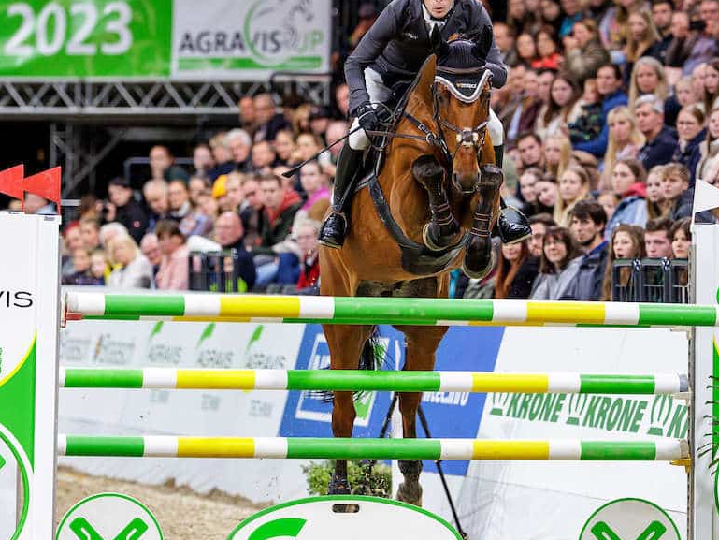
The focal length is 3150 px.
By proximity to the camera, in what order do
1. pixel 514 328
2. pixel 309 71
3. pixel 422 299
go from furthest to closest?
pixel 309 71
pixel 514 328
pixel 422 299

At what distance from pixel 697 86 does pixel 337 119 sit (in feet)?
28.4

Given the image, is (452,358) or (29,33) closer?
(452,358)

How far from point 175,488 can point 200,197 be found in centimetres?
733

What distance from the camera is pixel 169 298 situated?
10.2 metres

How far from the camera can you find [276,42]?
105 ft

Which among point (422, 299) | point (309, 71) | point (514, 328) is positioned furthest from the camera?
point (309, 71)

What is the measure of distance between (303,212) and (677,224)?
6885mm

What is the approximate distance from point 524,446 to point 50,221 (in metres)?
1.92

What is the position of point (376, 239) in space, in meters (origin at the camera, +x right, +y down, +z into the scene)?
(0.07, -0.14, 13.94)

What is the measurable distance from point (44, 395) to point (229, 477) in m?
10.6

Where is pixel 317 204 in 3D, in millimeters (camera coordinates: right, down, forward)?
(-305, -474, 22799)

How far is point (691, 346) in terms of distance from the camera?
1164 centimetres

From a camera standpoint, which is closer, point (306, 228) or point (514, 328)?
point (514, 328)

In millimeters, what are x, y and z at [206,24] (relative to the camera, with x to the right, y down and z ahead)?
(-1582, -2528, 32476)

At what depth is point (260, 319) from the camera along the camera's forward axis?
424 inches

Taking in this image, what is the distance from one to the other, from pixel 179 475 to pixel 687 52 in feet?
16.2

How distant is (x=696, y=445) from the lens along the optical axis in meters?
11.5

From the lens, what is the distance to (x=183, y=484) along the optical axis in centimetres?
2178

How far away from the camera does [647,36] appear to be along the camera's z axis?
2451 centimetres

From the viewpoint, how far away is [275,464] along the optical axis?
1971 cm

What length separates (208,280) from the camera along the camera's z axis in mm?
23508
